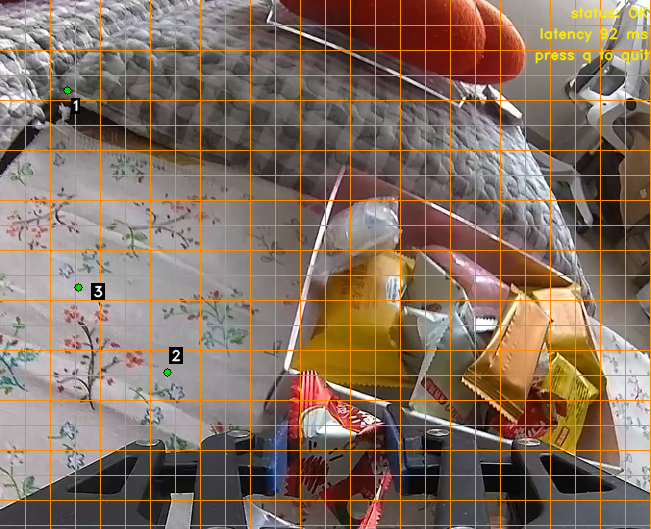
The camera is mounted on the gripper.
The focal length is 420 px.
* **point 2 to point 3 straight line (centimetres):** 7.5
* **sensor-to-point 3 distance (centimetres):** 21.1
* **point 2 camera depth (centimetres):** 20.2
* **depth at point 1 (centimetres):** 27.2
